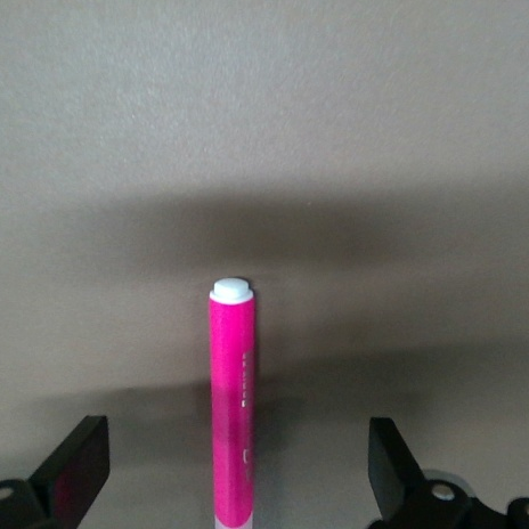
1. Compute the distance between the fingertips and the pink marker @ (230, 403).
The separation between the fingertips and the pink marker @ (230, 403) measures 15 mm.
